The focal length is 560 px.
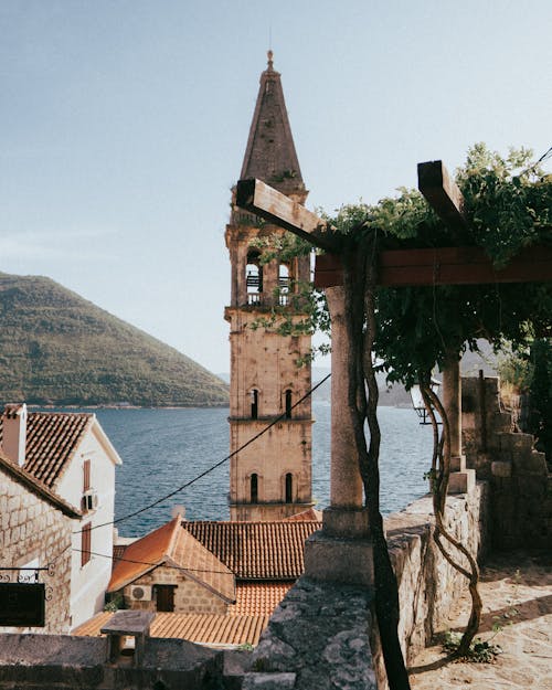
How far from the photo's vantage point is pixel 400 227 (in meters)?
3.51

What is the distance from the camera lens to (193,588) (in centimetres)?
1756

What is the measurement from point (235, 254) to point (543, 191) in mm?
22936

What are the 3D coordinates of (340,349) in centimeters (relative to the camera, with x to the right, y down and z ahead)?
(45, 3, 393)

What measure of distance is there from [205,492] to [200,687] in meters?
63.8

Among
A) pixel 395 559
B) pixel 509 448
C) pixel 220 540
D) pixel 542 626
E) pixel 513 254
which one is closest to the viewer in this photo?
pixel 513 254

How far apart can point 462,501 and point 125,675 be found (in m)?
3.65

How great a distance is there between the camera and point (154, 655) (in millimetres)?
4074

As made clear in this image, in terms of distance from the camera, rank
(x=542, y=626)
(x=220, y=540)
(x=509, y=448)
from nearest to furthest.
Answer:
1. (x=542, y=626)
2. (x=509, y=448)
3. (x=220, y=540)

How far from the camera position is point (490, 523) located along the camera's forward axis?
734 centimetres

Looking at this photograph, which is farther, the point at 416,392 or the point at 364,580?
the point at 416,392

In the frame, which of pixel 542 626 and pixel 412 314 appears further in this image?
pixel 542 626

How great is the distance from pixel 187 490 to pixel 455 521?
6503cm

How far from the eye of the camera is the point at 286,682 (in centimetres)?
262

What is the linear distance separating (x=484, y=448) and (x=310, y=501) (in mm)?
20028

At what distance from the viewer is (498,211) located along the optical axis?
10.4 feet

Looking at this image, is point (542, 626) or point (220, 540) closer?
point (542, 626)

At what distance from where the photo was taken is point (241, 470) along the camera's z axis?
85.1ft

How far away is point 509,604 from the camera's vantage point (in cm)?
535

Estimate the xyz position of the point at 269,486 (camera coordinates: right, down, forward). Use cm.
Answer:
(-28, 658, 2609)

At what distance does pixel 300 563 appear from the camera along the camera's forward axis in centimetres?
1967

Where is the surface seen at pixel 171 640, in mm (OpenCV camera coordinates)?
(-803, 2276, 4309)

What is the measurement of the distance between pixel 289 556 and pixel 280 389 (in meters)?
8.48
